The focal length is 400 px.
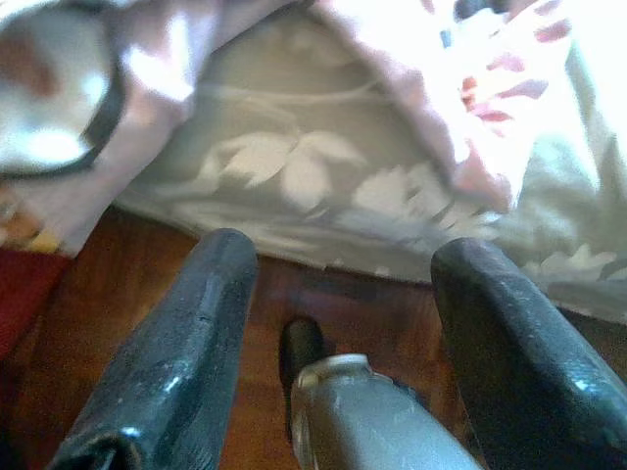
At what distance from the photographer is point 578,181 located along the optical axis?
260 mm

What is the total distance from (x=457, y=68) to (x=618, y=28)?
130mm

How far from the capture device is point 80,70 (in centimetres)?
18.2

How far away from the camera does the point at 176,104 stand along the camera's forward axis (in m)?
0.216

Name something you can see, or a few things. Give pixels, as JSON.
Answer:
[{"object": "wooden floor", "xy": [89, 324]}]

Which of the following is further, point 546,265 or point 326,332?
point 326,332

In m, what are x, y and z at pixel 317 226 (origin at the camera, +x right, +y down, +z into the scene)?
(0.002, -0.007, 0.315)

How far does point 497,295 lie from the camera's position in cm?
7.2

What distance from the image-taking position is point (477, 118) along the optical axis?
0.233 metres

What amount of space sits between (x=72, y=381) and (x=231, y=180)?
536 mm

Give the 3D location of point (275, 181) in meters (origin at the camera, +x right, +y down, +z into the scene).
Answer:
(-0.027, -0.036, 0.264)

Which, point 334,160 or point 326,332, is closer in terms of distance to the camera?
point 334,160

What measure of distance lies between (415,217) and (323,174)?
0.072m

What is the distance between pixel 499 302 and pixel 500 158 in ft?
0.605

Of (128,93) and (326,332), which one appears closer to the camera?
(128,93)

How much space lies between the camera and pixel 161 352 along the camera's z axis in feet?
0.189

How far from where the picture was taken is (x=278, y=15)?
0.215 m

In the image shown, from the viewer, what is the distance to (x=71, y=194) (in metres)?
0.223
